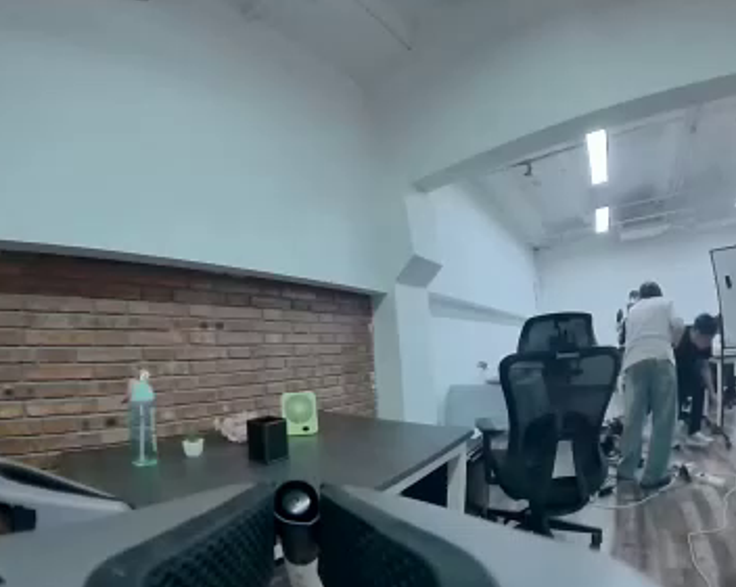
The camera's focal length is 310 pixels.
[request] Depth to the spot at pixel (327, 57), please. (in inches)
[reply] Its depth is about 81.0 in.
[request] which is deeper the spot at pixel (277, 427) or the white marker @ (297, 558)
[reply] The farther one is the spot at pixel (277, 427).
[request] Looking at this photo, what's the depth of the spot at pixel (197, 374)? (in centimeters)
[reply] Maybe 110.8 cm.
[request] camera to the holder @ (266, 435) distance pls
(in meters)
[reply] Around 0.769 m.
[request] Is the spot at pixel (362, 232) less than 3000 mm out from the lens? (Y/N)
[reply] Y
